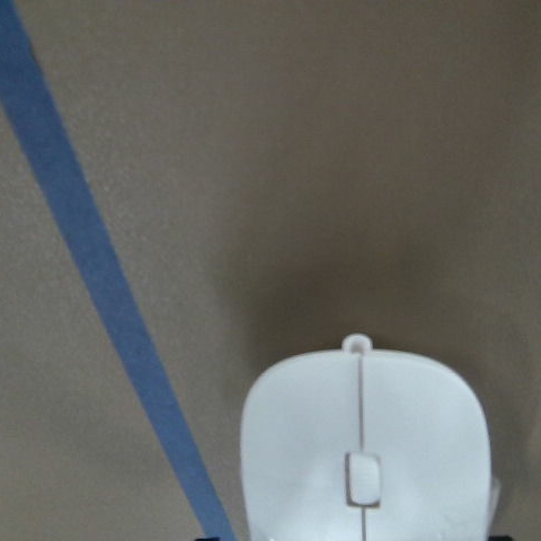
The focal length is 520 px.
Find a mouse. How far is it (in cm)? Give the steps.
Pixel: (366, 445)
Edges: (240, 437), (488, 437)
Span in the image = 488 − 240 = 248 px
Real span ≈ 5.9 cm
Distance from the camera = focal length × real span ÷ span in the image = 520 × 5.9 ÷ 248 = 12.4 cm
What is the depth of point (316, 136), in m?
0.100
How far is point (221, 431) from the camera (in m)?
0.150
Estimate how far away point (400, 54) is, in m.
0.091
